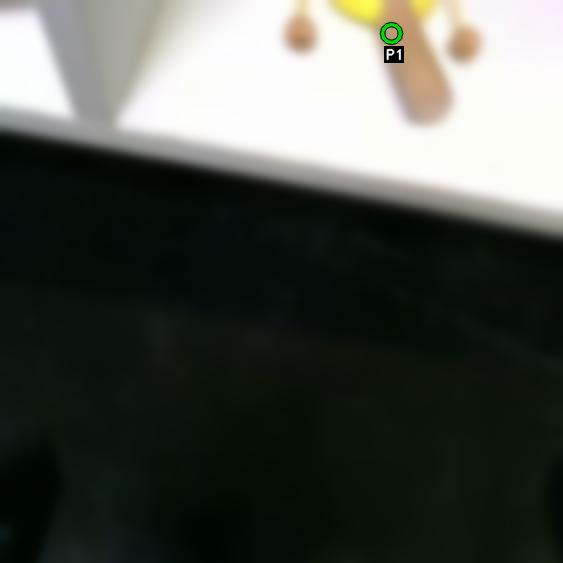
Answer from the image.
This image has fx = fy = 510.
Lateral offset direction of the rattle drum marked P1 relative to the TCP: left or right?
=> Right.
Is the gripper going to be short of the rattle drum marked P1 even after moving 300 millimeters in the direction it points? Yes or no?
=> No.
